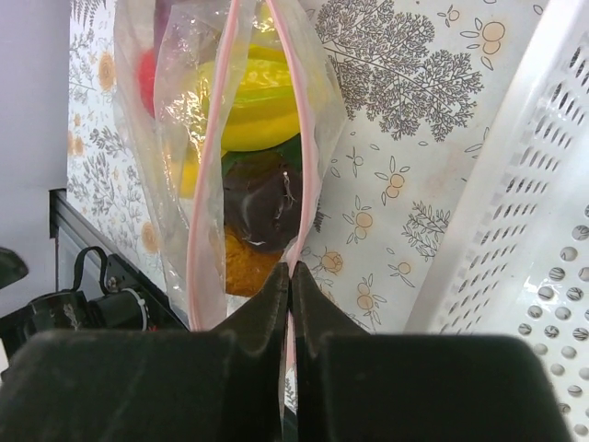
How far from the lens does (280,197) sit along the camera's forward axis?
223mm

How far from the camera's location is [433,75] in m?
0.213

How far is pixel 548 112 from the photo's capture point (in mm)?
128

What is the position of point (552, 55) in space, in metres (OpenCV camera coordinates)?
(0.080, -0.052, 0.110)

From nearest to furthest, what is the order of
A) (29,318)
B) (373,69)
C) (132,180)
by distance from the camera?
(373,69) → (29,318) → (132,180)

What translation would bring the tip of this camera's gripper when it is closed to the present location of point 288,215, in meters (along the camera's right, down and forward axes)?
(-0.003, -0.025, 0.078)

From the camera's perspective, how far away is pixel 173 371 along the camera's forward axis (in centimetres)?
3.2

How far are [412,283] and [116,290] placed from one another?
0.432 meters

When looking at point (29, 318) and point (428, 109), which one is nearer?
point (428, 109)

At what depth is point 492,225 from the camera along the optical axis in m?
0.143

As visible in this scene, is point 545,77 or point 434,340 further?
point 545,77

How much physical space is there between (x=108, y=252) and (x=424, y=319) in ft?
1.662

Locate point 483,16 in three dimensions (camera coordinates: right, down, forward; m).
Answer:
(0.102, -0.113, 0.193)

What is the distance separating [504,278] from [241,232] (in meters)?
0.154

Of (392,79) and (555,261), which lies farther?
(392,79)

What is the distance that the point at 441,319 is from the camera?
0.151 meters

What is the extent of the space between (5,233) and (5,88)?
23.9cm

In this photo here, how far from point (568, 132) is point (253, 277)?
0.185m

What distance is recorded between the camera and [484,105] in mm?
199

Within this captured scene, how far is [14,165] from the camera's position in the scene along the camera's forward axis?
0.569m

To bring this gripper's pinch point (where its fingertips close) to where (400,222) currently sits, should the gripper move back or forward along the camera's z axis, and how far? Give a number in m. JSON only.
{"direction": "forward", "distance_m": 0.090}

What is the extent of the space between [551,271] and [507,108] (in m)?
0.112

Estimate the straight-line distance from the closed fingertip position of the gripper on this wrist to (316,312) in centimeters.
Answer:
5.8

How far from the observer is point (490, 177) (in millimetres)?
124

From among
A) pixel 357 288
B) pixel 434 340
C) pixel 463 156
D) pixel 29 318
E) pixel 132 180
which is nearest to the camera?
pixel 434 340

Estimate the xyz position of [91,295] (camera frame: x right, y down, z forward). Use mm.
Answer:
(-322, 111, 568)

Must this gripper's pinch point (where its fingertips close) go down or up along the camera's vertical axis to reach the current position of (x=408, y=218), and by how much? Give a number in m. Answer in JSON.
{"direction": "up", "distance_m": 0.023}
